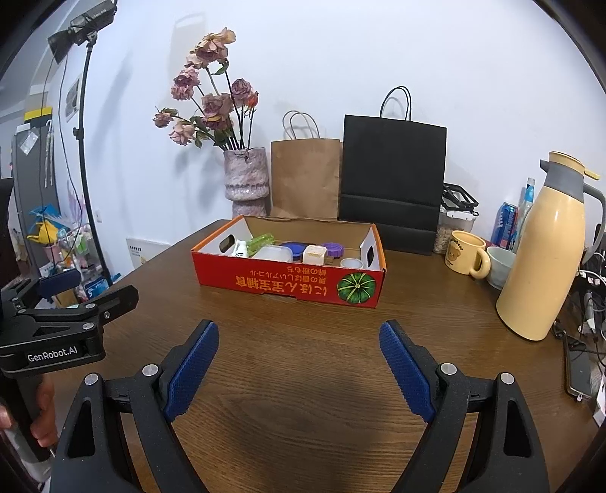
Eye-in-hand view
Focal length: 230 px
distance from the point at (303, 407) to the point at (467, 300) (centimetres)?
35.2

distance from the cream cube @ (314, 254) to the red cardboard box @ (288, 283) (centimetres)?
11.4

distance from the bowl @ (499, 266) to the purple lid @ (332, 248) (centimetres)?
37.7

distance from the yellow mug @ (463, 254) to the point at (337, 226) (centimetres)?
30.3

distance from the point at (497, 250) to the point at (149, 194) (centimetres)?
127.9

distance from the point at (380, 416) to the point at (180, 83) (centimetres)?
71.7

